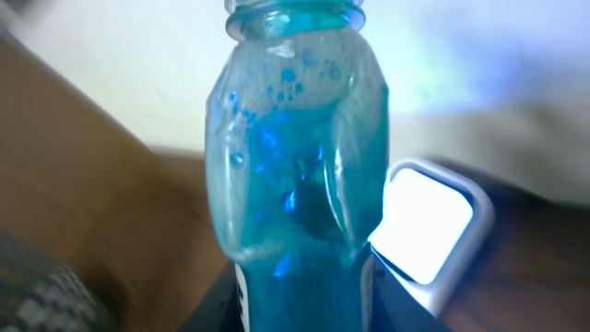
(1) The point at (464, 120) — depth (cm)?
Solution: 24.2 centimetres
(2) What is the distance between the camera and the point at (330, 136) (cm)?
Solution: 6.4 centimetres
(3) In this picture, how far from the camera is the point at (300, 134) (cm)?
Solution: 6.4 centimetres
